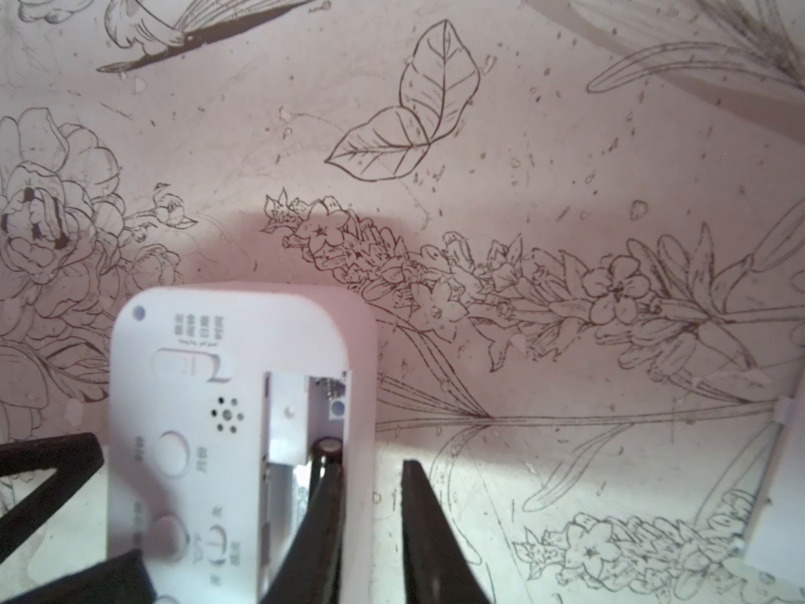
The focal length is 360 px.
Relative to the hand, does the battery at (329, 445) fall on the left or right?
Left
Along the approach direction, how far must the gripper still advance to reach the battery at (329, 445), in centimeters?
0.7 cm
